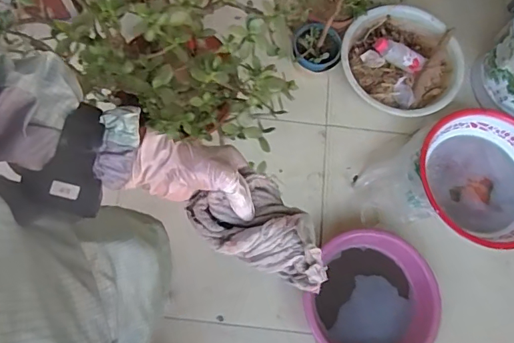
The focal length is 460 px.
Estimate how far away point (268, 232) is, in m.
0.420
